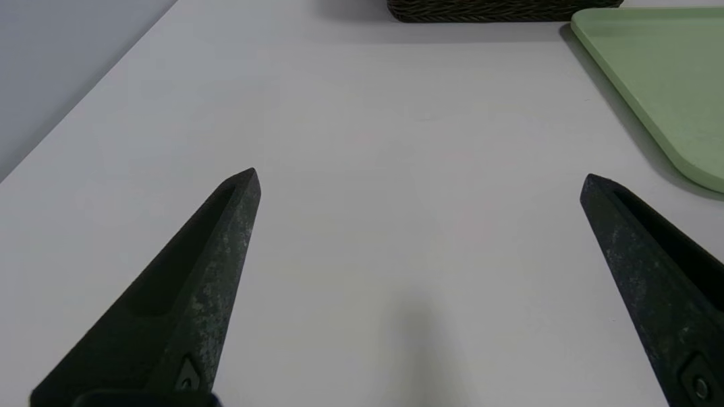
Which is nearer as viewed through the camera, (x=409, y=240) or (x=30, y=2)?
(x=409, y=240)

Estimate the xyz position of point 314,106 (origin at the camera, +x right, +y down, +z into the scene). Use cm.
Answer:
(-3.6, -7.4, 33.5)

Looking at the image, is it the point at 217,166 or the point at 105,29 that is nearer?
the point at 217,166

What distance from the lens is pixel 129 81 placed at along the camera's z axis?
383 millimetres

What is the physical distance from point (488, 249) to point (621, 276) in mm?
124

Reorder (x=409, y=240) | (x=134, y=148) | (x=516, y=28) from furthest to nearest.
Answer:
(x=516, y=28)
(x=134, y=148)
(x=409, y=240)

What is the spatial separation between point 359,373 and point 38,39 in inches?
13.23

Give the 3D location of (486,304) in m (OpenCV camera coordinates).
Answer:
(0.058, 0.047, 0.200)

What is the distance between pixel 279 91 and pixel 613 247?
0.985 ft

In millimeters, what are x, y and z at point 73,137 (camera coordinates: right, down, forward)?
(-209, -48, 324)

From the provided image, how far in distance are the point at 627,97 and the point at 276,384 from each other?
0.993 ft

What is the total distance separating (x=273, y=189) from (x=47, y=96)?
208mm

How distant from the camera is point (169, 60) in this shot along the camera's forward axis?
407 mm

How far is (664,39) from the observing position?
1.252 feet

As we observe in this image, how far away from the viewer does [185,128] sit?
0.32 metres

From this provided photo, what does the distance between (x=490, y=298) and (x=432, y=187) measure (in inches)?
3.20

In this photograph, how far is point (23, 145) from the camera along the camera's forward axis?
0.32 metres

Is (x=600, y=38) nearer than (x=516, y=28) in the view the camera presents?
Yes

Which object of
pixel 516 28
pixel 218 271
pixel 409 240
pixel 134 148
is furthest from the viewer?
pixel 516 28

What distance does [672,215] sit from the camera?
23.1 cm

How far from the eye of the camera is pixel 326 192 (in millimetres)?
263

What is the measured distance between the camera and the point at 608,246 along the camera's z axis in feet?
0.35

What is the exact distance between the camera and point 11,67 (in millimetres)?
305
